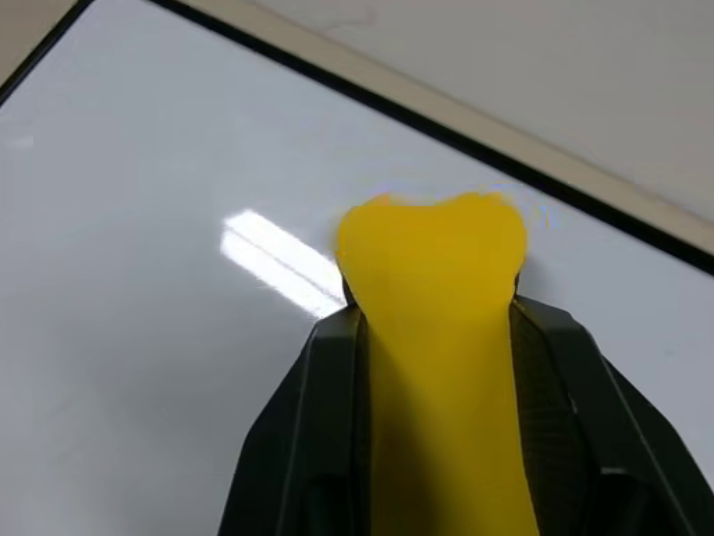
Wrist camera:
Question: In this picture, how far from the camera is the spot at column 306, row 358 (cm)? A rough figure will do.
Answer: Somewhere near 8 cm.

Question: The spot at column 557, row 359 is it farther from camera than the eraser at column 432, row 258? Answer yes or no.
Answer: No

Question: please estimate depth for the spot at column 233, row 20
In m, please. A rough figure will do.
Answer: The depth is 0.16 m.

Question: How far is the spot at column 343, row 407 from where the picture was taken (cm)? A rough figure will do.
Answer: 7 cm, roughly.

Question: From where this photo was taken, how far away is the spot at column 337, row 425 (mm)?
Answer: 66 mm, roughly.

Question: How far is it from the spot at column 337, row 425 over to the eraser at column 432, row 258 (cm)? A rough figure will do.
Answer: My estimate is 4 cm.

